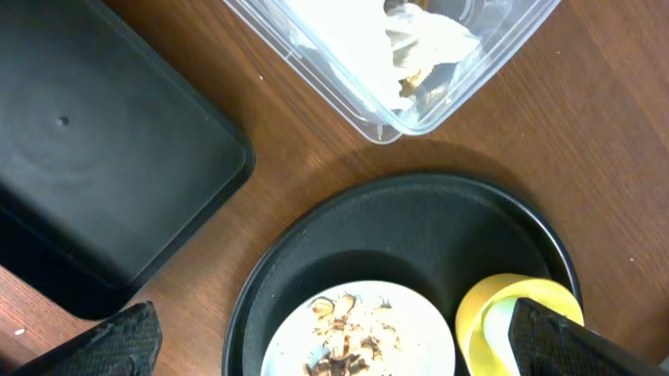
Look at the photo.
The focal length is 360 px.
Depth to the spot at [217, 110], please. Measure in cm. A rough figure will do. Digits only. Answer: 29
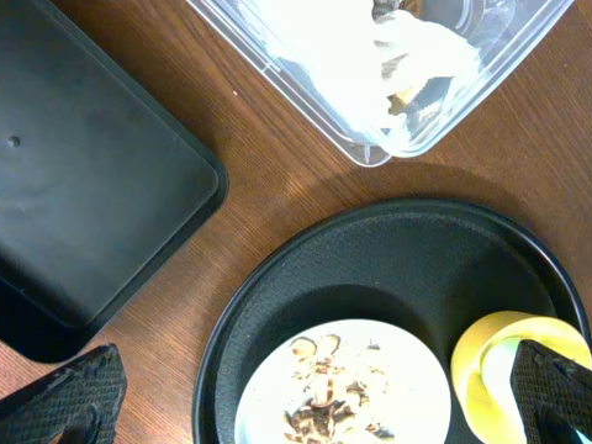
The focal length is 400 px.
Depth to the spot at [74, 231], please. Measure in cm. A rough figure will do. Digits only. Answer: 31
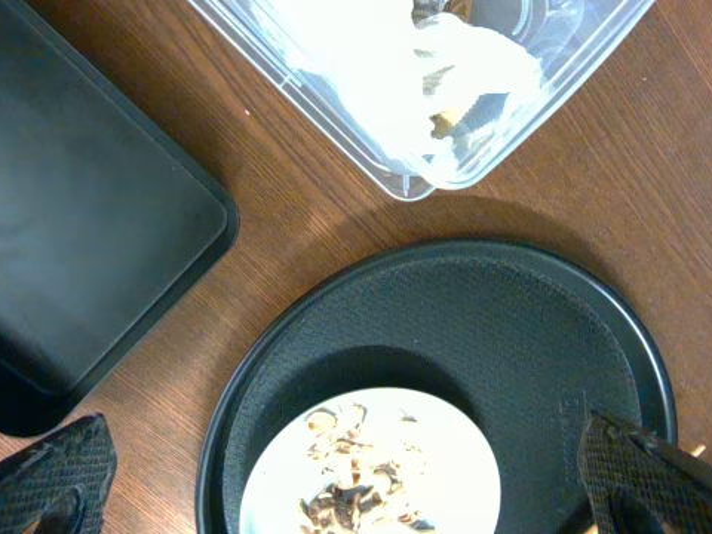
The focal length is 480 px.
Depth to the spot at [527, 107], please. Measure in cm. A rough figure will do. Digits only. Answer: 28
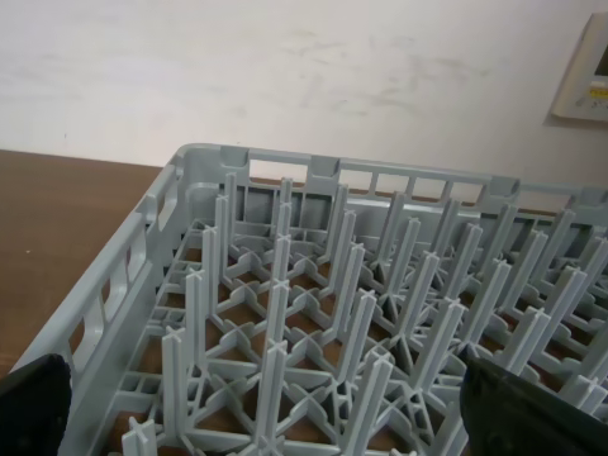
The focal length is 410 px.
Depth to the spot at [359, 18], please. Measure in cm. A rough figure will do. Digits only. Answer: 53
